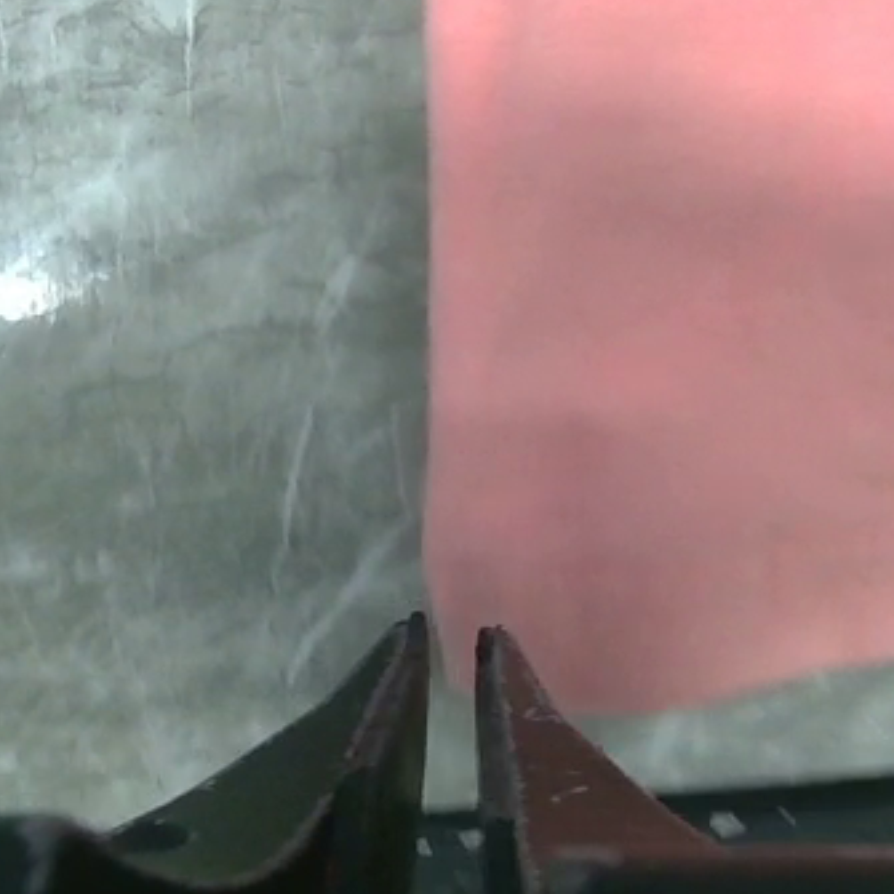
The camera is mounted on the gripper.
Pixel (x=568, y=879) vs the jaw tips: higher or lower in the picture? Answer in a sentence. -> Pixel (x=568, y=879) is lower in the picture.
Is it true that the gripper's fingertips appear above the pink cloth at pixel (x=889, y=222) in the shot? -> No.
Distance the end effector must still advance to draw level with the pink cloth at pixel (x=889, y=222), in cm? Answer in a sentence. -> The pink cloth lies ahead of the gripper tips, along the gripper axis, by 6 centimeters.
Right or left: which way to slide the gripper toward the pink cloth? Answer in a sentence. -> For alignment with the pink cloth, the direction of travel is right.
